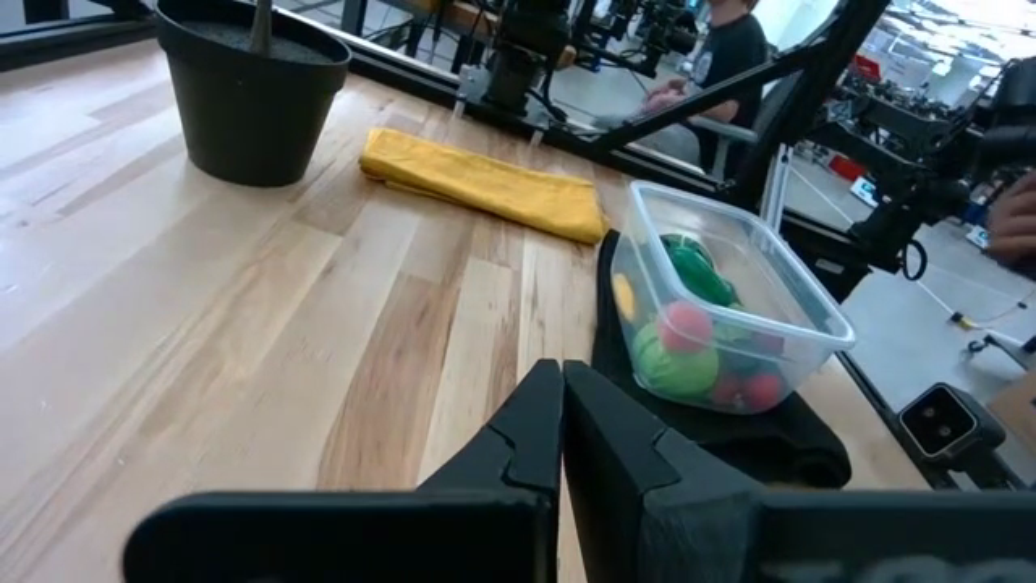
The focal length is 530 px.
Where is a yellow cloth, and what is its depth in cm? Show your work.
Location: (544, 201)
Edges: (364, 148), (602, 216)
Size in the image = √((602 - 364)² + (216 - 148)²) = 248 px
Physical size ≈ 22.9 cm
Distance from the camera = focal length · physical size / size in the image = 530 · 22.9 / 248 = 48.9 cm
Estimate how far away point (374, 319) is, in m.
0.31
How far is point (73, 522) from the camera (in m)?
0.18
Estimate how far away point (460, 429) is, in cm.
27.2
